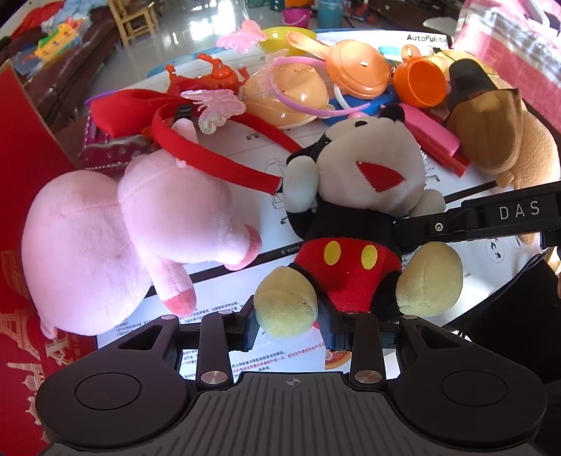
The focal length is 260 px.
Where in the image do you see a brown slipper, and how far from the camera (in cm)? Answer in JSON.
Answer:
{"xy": [484, 137], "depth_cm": 21.7}

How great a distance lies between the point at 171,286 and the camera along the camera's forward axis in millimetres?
156

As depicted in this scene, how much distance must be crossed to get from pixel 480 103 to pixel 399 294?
0.834 feet

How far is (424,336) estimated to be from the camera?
81 mm

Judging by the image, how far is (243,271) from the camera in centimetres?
21.6

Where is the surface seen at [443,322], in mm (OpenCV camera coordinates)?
(132, 75, 194)

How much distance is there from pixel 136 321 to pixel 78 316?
7.6 centimetres

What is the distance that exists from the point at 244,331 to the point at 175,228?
0.08m

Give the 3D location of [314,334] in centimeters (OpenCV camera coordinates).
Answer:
(1.7, 7.5, 19.2)

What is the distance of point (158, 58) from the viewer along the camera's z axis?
134.6cm

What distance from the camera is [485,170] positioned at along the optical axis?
0.781ft

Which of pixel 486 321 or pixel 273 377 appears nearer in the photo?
pixel 273 377

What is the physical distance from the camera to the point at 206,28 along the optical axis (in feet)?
5.11

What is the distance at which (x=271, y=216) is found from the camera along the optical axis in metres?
0.24

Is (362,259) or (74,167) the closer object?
(362,259)

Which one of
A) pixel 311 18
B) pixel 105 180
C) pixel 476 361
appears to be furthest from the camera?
pixel 311 18

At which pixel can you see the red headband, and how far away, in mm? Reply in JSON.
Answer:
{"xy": [214, 163], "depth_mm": 143}

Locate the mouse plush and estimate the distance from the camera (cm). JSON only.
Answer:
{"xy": [354, 218], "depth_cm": 14.8}

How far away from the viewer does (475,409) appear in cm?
4.0

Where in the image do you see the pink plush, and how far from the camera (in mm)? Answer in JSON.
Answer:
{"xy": [116, 246], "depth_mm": 134}

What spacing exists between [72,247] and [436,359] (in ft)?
0.60
